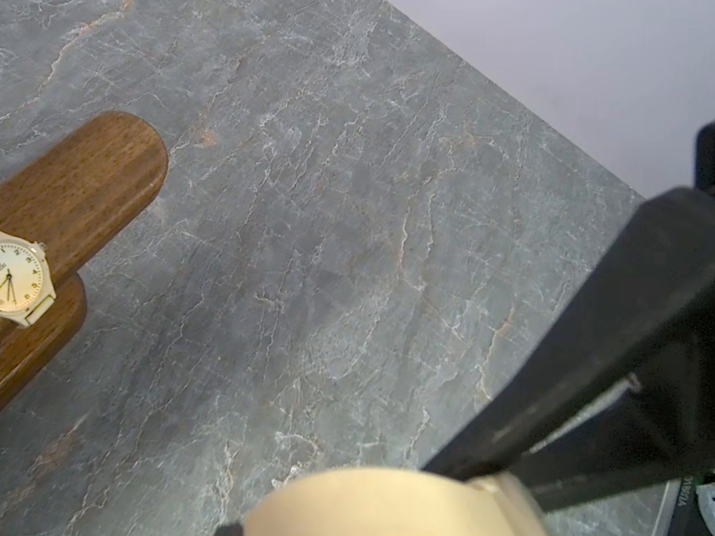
Prompt: The mounted watch @ (3, 278) — depth? Reply in plain English.
Response: About 0.167 meters from the camera.

Prompt: The table @ (294, 197) — depth? Reply in plain English.
Response: About 0.369 meters from the camera.

Prompt: The spot at (319, 481) — depth? Reply in plain English.
Response: About 0.078 meters from the camera.

Prompt: The spot at (550, 1) — depth? Reply in plain English.
Response: About 0.530 meters from the camera.

Prompt: The spot at (169, 46) — depth? Reply in plain English.
Response: About 0.398 meters from the camera.

